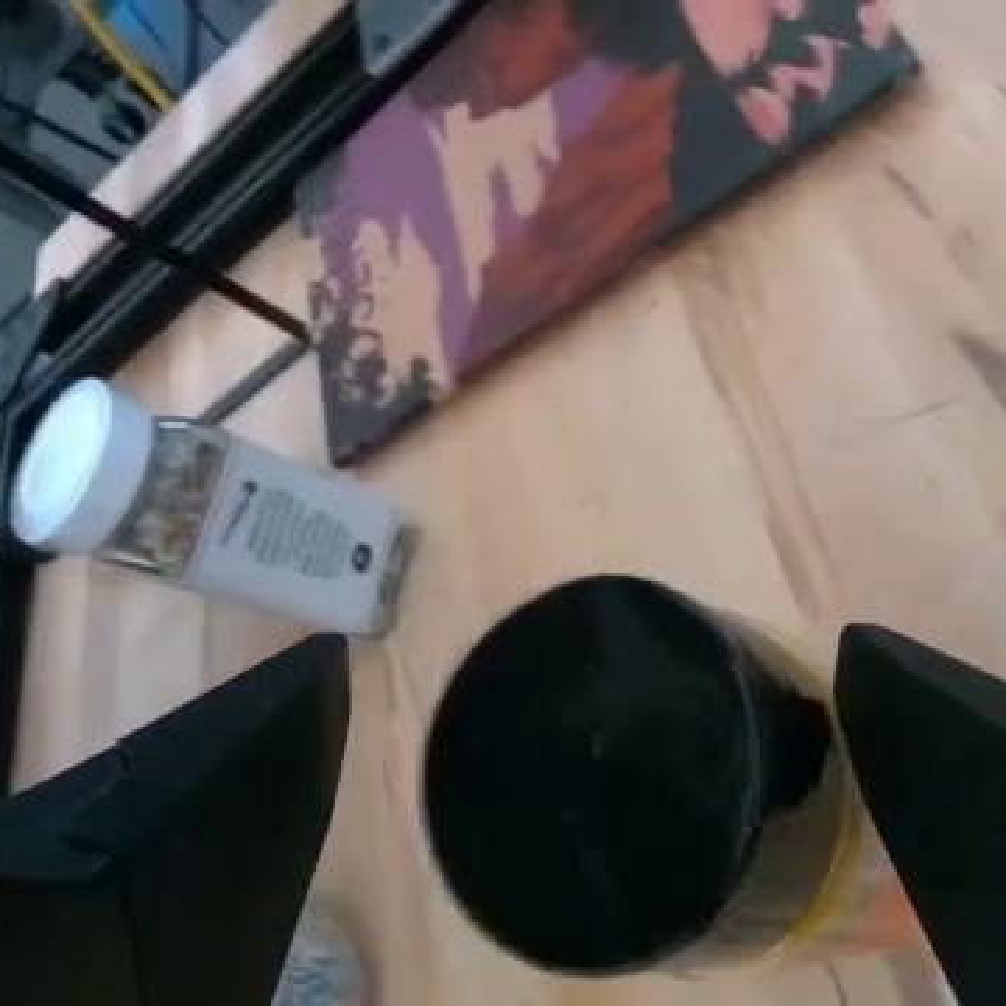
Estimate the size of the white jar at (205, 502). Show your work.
Actual size ~ 11.0 cm
Edge pixels: (26, 451), (405, 560)
Size in pixels = sqrt((405 - 26)**2 + (560 - 451)**2) = 394 px
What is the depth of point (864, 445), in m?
0.21
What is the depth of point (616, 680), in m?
0.10
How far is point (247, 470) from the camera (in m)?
0.24
